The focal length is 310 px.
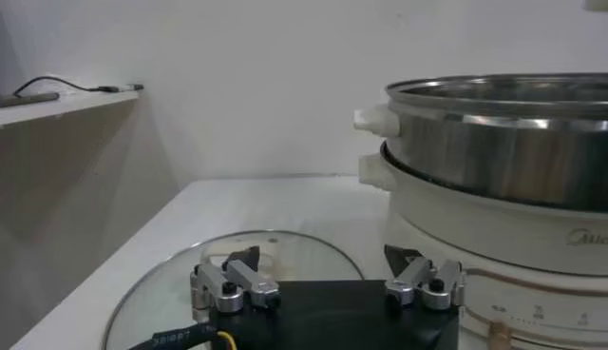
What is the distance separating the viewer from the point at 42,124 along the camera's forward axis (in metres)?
0.71

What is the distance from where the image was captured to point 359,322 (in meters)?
0.14

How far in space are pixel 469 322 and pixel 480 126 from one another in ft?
0.60

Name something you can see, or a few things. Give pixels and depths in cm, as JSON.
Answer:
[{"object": "steamer wall", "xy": [494, 152], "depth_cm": 22.9}]

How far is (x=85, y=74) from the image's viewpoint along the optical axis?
2.198 ft

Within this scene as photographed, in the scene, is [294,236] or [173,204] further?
[173,204]

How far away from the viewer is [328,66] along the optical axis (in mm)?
632

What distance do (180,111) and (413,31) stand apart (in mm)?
509

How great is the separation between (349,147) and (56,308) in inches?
21.77

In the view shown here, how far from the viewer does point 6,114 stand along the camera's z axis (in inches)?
16.47

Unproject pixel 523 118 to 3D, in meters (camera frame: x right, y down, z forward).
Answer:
(0.147, -0.040, 0.209)

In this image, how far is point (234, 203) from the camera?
0.61 meters

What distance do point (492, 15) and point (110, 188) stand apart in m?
0.91

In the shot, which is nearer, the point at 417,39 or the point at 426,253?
the point at 426,253

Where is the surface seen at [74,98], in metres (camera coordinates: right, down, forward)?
(-0.403, -0.138, 0.536)

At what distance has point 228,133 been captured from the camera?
696mm

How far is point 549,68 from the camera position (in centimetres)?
59.8

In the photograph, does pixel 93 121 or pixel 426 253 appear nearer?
pixel 426 253
